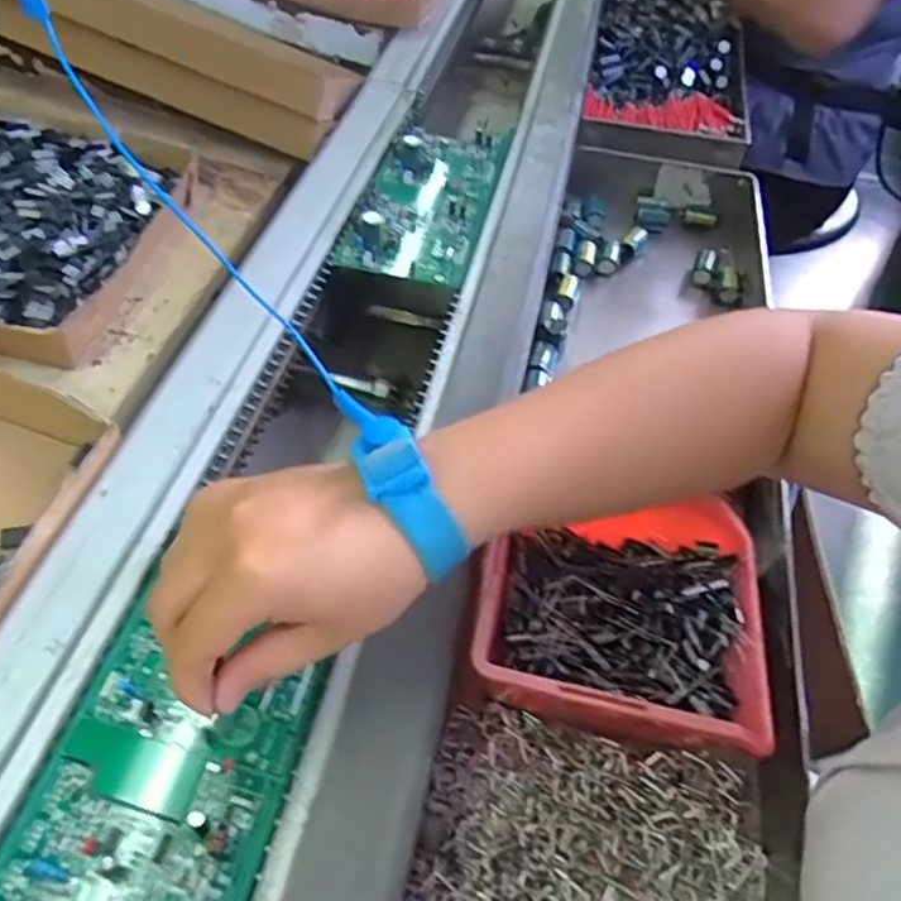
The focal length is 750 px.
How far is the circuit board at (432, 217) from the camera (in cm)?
58.4
